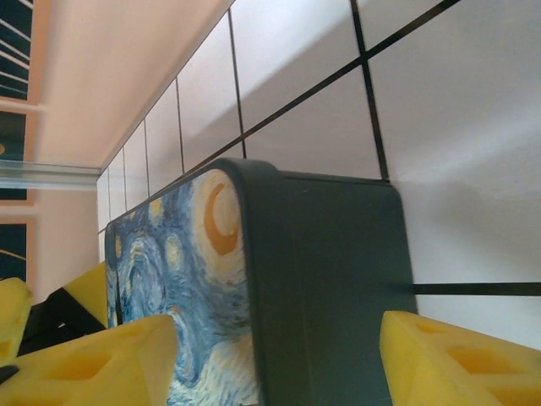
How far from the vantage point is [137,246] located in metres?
0.156

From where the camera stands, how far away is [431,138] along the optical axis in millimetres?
122

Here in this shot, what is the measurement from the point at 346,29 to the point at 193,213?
0.114 meters

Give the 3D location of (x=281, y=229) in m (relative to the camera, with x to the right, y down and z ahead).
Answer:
(0.003, 0.006, 0.087)

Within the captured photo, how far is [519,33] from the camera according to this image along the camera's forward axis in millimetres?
101

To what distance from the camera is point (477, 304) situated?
0.110 meters

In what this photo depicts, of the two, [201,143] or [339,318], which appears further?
[201,143]

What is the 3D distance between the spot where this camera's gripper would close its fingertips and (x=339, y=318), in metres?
0.020

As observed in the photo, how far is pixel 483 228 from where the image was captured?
109 millimetres

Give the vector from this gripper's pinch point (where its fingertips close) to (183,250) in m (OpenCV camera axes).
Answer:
(-0.032, -0.019, 0.022)

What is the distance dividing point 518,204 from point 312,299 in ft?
0.229

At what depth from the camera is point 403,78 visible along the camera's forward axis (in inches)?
5.17

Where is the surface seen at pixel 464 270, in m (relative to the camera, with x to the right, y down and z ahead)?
(0.067, 0.022, 0.114)

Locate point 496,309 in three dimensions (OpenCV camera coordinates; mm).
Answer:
(73, 33, 106)

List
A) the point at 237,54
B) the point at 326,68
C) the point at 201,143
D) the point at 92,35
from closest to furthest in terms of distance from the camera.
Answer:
the point at 326,68 < the point at 237,54 < the point at 201,143 < the point at 92,35

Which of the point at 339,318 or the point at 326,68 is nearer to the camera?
the point at 339,318

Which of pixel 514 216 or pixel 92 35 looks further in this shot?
pixel 92 35

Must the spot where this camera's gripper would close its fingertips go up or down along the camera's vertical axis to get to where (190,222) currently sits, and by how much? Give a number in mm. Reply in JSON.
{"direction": "up", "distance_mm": 29}

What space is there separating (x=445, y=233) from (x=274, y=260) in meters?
0.071

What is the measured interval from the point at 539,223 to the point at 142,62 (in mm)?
368

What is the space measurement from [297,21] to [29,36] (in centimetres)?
26.8

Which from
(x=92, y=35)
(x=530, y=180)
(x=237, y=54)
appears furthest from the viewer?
(x=92, y=35)

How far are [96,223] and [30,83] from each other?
12.76 inches

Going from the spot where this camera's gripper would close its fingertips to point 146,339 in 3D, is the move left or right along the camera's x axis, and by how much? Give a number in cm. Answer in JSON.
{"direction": "left", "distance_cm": 3.0}

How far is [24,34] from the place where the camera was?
0.298 meters

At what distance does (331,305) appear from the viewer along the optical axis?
10.0cm

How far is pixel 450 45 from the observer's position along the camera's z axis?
117 mm
